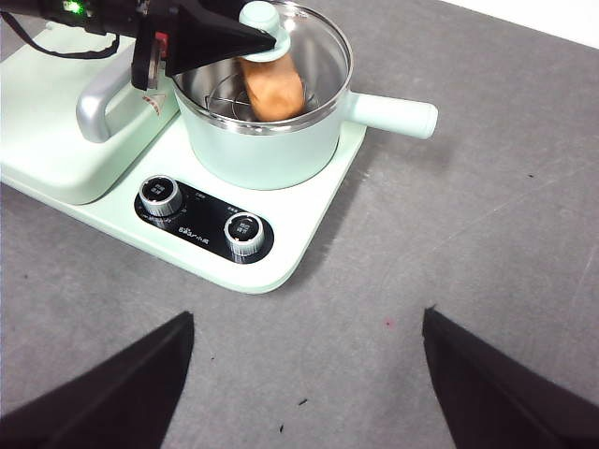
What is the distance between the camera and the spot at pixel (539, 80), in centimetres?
Roughly 58.5 cm.
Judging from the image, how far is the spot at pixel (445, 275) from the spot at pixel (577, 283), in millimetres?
137 mm or so.
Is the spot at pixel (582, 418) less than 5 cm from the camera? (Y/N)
N
